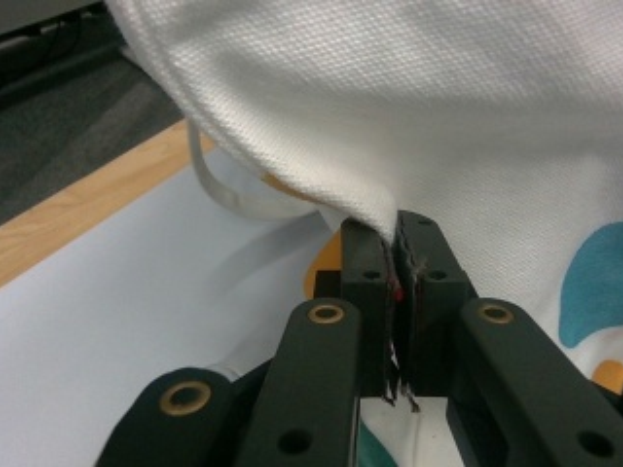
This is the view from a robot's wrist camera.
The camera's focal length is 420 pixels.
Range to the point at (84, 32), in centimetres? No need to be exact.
183 centimetres.
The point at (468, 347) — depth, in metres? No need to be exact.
0.07 metres.
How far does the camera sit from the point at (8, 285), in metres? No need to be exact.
0.30 metres.
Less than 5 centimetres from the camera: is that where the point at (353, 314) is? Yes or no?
No.
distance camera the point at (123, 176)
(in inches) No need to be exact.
15 inches.
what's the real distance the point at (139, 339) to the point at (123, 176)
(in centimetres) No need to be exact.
18 centimetres.
